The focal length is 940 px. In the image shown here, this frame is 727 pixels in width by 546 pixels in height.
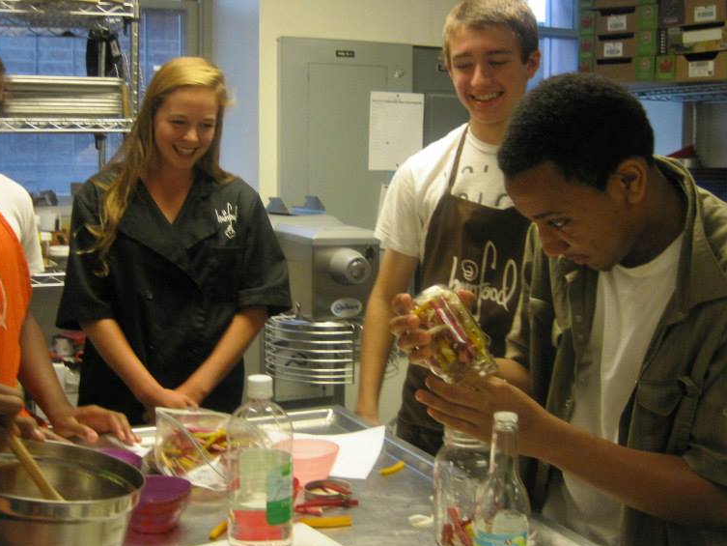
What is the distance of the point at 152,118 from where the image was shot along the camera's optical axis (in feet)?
7.63

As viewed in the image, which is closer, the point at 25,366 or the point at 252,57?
the point at 25,366

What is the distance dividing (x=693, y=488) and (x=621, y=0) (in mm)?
3175

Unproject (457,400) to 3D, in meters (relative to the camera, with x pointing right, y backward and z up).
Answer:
(0.13, -1.34, -0.18)

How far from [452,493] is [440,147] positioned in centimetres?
104

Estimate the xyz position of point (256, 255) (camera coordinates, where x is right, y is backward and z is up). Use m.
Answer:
(-0.28, -2.41, 0.04)

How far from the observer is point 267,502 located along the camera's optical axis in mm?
1206

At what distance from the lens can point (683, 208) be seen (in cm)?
147

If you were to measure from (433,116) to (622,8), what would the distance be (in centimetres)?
95

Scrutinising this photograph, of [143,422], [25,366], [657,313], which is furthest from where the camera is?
[143,422]

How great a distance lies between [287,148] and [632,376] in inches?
97.2

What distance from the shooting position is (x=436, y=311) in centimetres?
136

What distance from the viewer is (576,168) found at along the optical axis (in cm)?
137

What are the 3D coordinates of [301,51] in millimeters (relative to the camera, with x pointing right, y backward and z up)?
(-247, -3737, 886)

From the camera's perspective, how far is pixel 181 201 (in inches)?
93.2

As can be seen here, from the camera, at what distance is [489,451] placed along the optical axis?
53.5 inches

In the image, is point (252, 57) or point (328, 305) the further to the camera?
point (252, 57)

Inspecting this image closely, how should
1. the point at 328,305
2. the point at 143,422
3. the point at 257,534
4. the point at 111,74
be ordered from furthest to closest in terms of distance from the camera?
the point at 111,74 > the point at 328,305 > the point at 143,422 > the point at 257,534

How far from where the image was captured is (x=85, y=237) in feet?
7.48

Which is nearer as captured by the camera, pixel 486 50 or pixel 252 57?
pixel 486 50

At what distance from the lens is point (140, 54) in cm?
419

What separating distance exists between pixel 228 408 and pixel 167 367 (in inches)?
8.0

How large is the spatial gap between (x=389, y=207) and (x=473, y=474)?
0.96m
